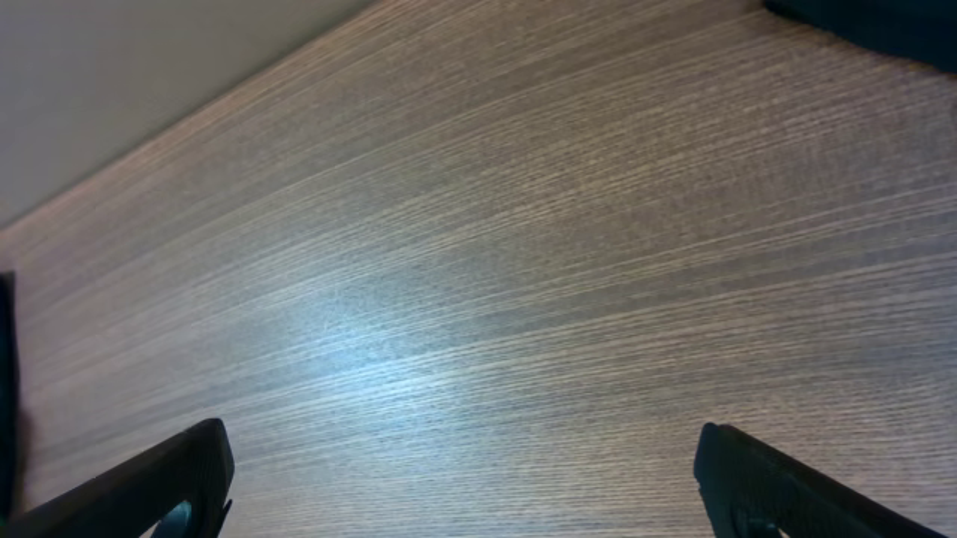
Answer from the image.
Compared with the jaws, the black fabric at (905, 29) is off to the right.
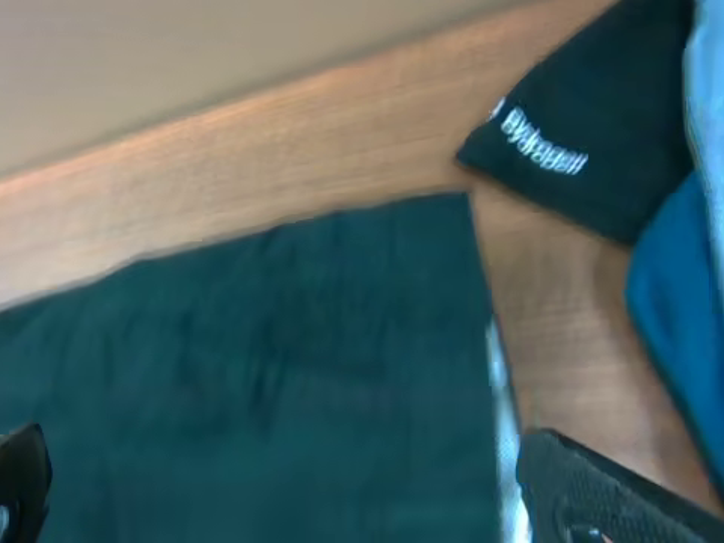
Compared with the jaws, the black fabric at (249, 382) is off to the left.
